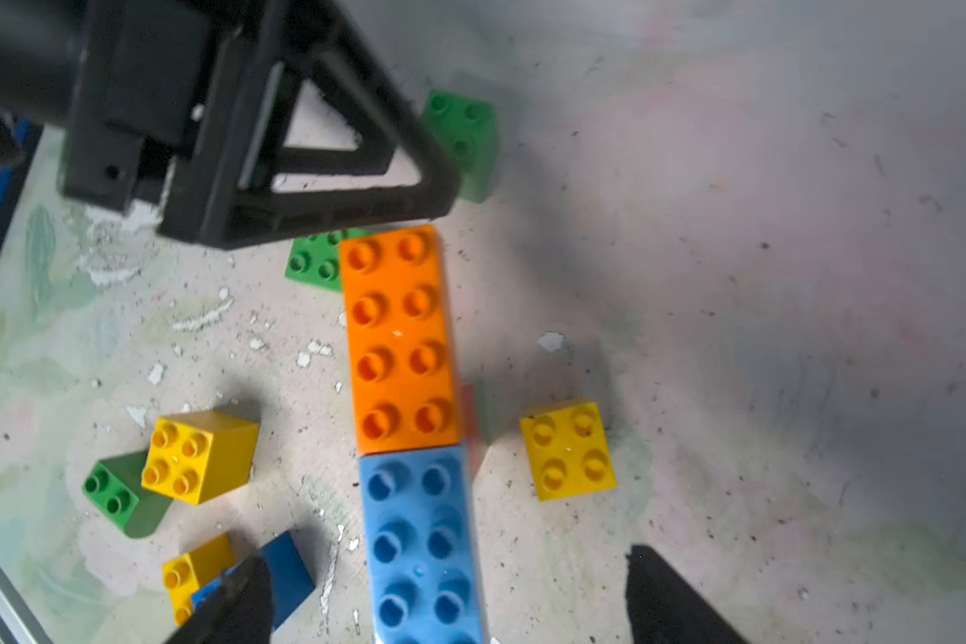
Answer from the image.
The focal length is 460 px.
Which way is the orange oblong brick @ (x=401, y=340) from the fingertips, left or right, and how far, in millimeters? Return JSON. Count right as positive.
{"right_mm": -12}
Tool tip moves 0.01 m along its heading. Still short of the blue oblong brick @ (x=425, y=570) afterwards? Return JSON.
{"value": true}
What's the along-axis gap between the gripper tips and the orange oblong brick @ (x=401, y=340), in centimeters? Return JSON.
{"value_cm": 5.8}
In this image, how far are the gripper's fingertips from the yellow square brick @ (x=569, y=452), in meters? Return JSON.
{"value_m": 0.104}
